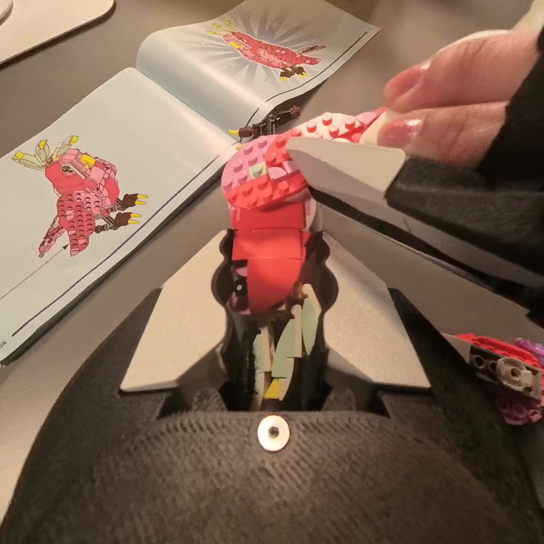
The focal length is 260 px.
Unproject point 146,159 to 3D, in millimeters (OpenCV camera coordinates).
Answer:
(-90, -82, 184)

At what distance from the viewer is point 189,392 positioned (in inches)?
2.58

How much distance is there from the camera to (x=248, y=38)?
8.83 inches

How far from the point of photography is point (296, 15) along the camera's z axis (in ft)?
0.774

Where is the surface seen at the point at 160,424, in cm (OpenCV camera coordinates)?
(-2.2, 3.0, 5.4)

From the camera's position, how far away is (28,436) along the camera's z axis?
13.9cm

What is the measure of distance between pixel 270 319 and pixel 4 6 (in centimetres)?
36.6

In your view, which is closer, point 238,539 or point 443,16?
point 238,539

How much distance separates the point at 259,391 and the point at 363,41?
302 mm

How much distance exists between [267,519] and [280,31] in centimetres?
32.4

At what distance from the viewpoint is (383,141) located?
0.074 metres

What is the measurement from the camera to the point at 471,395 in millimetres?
62

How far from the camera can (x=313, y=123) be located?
0.384 ft

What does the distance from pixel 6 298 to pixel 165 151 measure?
133 millimetres

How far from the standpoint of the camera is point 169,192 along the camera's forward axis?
17.6 centimetres

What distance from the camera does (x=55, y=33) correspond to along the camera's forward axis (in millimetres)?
219

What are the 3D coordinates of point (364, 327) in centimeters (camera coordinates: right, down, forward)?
(2.8, 1.6, 7.8)

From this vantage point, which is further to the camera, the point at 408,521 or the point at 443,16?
the point at 443,16

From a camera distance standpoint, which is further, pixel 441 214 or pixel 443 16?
pixel 443 16

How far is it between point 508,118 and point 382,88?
8.17 inches
